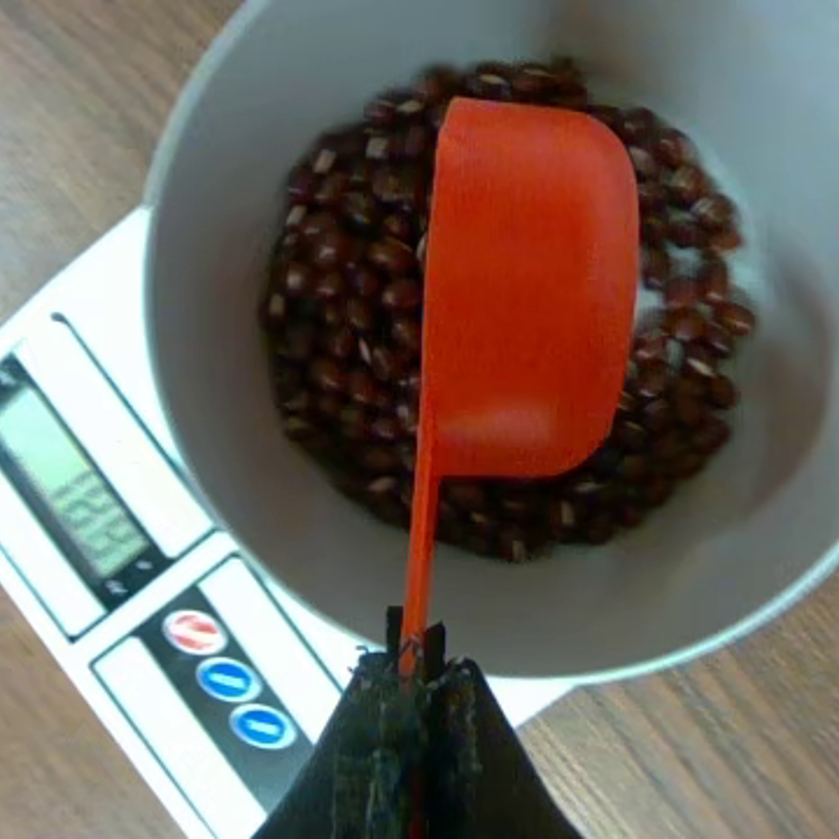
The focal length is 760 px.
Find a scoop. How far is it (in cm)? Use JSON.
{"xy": [534, 220], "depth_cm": 10.6}
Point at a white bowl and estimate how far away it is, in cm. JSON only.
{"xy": [772, 73], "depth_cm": 12.2}
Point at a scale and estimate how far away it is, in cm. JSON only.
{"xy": [208, 665], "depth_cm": 18.7}
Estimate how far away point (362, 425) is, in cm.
14.1
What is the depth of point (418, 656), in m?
0.088
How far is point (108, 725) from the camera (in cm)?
19.5
